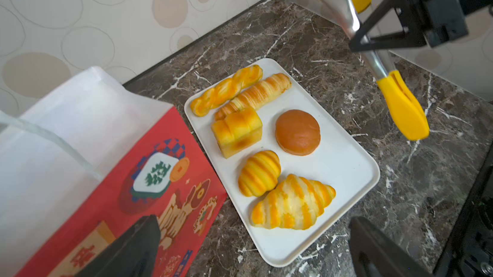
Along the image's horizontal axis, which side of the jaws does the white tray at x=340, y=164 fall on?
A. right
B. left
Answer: A.
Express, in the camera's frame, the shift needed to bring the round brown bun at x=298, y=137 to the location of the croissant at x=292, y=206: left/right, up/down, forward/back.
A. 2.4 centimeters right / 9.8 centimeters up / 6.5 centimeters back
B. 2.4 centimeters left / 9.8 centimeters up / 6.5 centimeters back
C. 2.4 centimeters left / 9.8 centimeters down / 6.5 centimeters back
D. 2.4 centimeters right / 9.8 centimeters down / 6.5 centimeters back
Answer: C.
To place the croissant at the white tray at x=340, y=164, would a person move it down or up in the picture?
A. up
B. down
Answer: A.
